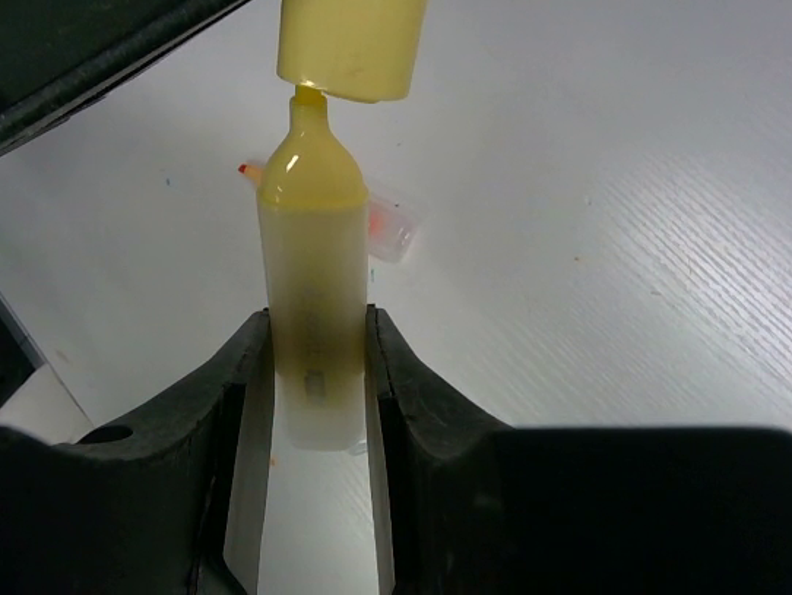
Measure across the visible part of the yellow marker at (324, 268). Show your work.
Physical size ≈ 2.2 cm
Endpoints: (266, 268), (367, 268)
Apparent size = 367 - 266 = 101 px
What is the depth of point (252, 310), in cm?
31.2
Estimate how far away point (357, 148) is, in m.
0.30
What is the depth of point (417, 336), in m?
0.29
